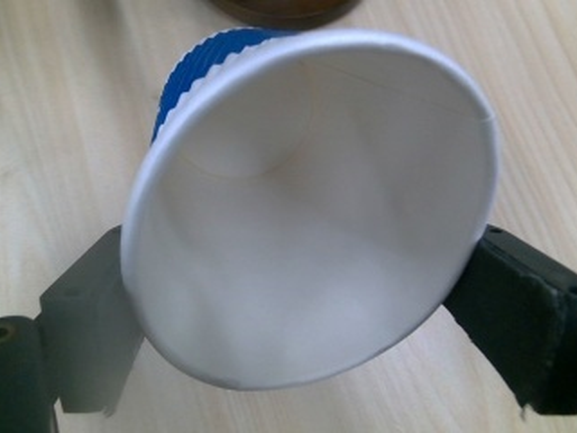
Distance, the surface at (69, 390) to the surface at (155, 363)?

A straight line from the surface at (69, 390) to the surface at (155, 363) would be 11.4 cm long.

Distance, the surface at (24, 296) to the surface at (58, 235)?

A straight line from the surface at (24, 296) to the surface at (58, 235) would be 3.1 cm long.

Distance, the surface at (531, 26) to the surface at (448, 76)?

A straight line from the surface at (531, 26) to the surface at (448, 76) would be 20.8 cm long.

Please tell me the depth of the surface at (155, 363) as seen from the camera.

The camera sees the surface at (155, 363) at a depth of 17.0 cm.

